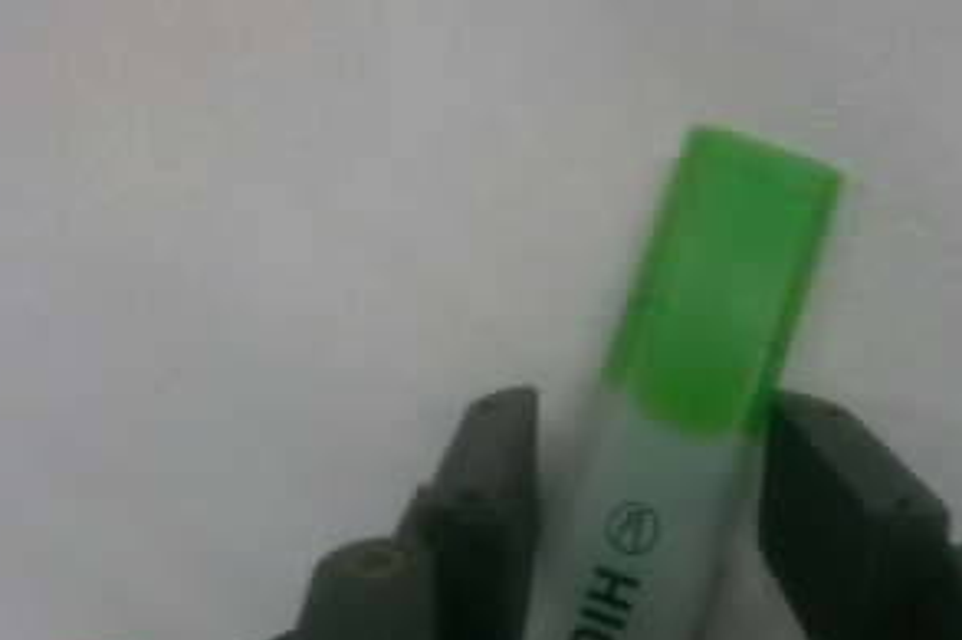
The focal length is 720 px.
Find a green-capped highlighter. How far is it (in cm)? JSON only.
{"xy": [638, 530], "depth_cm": 10.0}
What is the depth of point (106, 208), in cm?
11.4
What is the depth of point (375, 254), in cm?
11.3
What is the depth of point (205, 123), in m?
0.115
